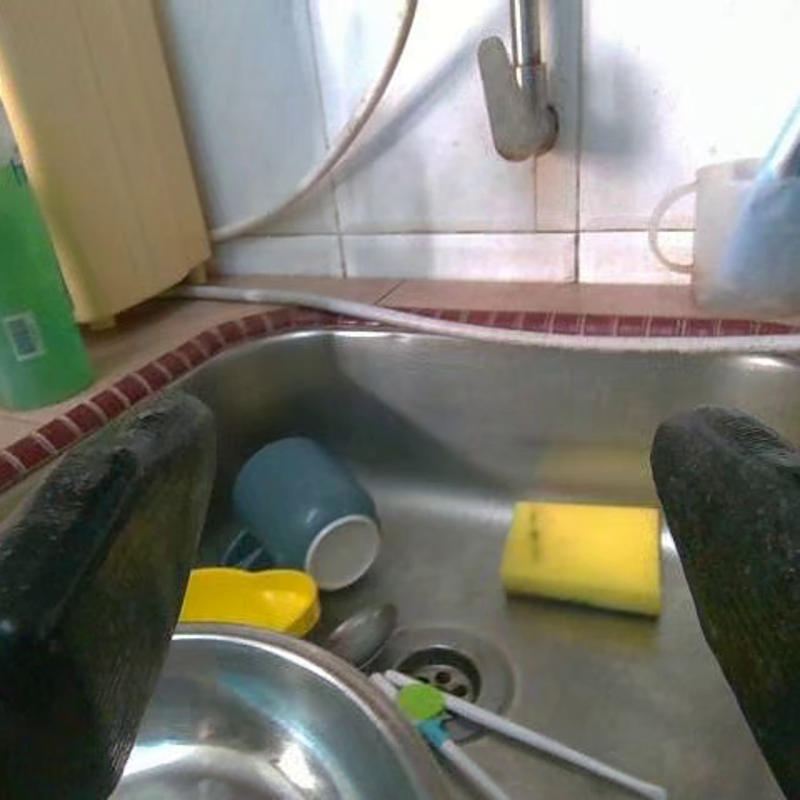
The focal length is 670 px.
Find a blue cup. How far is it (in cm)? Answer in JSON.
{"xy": [307, 515], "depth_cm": 43.0}
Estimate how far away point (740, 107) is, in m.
0.405
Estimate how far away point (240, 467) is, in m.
0.491
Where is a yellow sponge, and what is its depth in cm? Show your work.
Pixel: (579, 554)
Edge pixels: (504, 550), (658, 563)
Size in the image = sqrt((658 - 504)**2 + (563 - 550)**2) = 155 px
Actual size ~ 9.4 cm
Depth = focal length * actual size / size in the image = 670 * 9.4 / 155 = 40.6 cm
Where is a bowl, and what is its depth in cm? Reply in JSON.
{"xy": [255, 715], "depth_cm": 16.8}
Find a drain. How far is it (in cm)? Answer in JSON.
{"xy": [449, 659], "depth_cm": 40.4}
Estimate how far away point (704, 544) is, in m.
0.086
